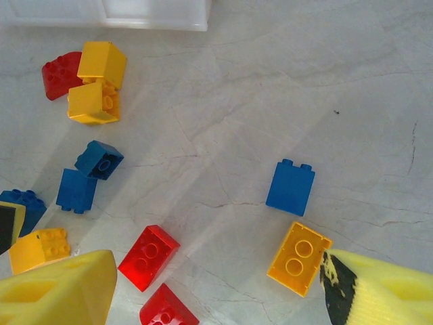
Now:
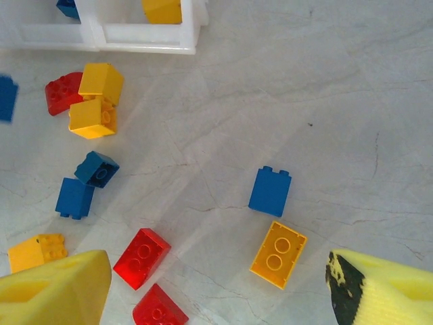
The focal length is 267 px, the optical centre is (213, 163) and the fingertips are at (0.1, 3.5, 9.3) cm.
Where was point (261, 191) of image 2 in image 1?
[280, 187]
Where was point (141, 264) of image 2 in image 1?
[148, 264]
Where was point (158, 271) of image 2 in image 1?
[166, 270]
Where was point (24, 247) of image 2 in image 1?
[24, 244]
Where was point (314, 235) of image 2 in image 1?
[339, 237]
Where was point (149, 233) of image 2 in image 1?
[156, 231]
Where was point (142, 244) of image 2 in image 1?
[149, 243]
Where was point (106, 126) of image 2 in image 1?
[108, 112]
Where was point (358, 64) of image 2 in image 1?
[395, 42]
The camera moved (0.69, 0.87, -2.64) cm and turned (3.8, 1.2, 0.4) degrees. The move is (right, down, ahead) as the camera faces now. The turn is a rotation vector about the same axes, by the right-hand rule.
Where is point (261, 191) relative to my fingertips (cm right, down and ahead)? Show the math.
Same point in image 1: (280, 187)
Lens distortion: small
Without the rotation = (280, 187) rotated by (-3.8, -1.2, -0.4) degrees = (275, 204)
Parallax in x = 275 − 261 = 14 px
Pixels from centre = 275 − 213 = 62 px
Depth = (focal length × move right − pixels from centre × move ahead) ÷ parallax = (267 × 0.69 − 62 × (-2.64)) ÷ 14 = (184.23 − (-163.68)) ÷ 14 = 347.91 ÷ 14 = 24.9 cm
Right of the camera = (x − centre x) × depth ÷ focal length = (261 − 213) × 24.9 ÷ 267 = 4.5 cm
Down from the camera = (y − centre y) × depth ÷ focal length = (191 − 163) × 24.9 ÷ 267 = 2.6 cm
Offset = (right, down, depth) − fingertips = (4.5, 2.6, 24.9) − (0.1, 3.5, 9.3) = (4.4, -0.9, 15.6) cm
Between the fingers? no
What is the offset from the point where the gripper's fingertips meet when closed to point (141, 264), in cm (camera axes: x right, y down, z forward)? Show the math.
Same point in image 1: (148, 264)
Lens distortion: small
Without the rotation = (148, 264) rotated by (-3.8, -1.2, -0.4) degrees = (141, 286)
Parallax in y = 286 − 264 = 22 px
Pixels from centre = 286 − 163 = 123 px
Depth = (focal length × move down − pixels from centre × move ahead) ÷ parallax = (267 × 0.87 − 123 × (-2.64)) ÷ 22 = (232.29 − (-324.72)) ÷ 22 = 557.01 ÷ 22 = 25.3 cm
Right of the camera = (x − centre x) × depth ÷ focal length = (141 − 213) × 25.3 ÷ 267 = -6.8 cm
Down from the camera = (y − centre y) × depth ÷ focal length = (264 − 163) × 25.3 ÷ 267 = 9.6 cm
Offset = (right, down, depth) − fingertips = (-6.8, 9.6, 25.3) − (0.1, 3.5, 9.3) = (-6.9, 6.1, 16.0) cm
Between the fingers? no
